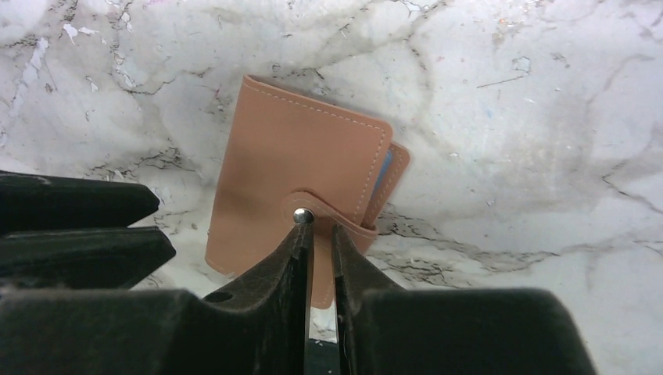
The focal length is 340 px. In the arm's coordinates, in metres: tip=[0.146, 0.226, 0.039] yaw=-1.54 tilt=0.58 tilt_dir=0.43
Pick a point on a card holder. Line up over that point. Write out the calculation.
Card holder: at (313, 158)
Spot straight below the gripper: (326, 225)
Error right in the picture ≈ -0.005 m
Error up in the picture ≈ 0.031 m
Picture right, in the arm's axes = (cos(yaw), sin(yaw)) = (cos(-1.54), sin(-1.54)) = (0.031, -1.000)
Picture up, in the arm's axes = (-sin(yaw), cos(yaw)) = (1.000, 0.031)
Move = error right × picture right + error up × picture up = -0.005 × (0.031, -1.000) + 0.031 × (1.000, 0.031) = (0.031, 0.006) m
New position = tip + move = (0.146, 0.226) + (0.031, 0.006) = (0.177, 0.232) m
Distance to move = √(0.031² + 0.006²) = 0.032 m
Lined up already (within 0.02 m)? 0.032 ≥ 0.02, so no
